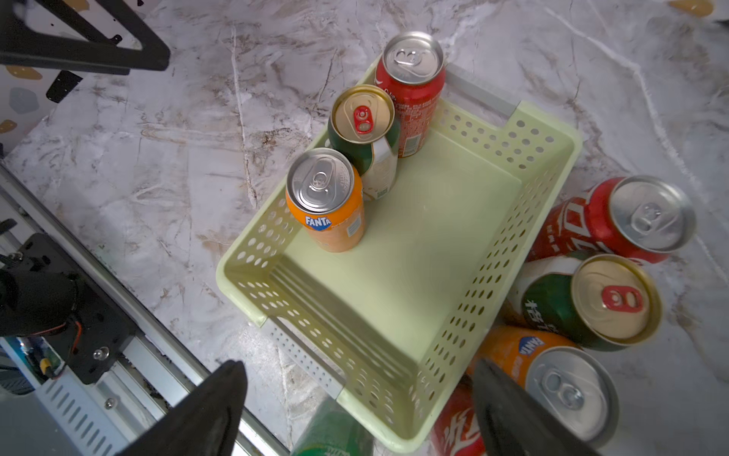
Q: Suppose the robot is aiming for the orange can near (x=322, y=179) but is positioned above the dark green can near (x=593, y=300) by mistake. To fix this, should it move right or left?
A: Left.
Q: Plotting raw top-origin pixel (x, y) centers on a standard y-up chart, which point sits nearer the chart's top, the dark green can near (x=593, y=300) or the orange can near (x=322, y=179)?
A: The dark green can.
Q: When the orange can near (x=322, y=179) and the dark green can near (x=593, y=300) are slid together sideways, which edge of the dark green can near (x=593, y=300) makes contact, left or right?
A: Left.
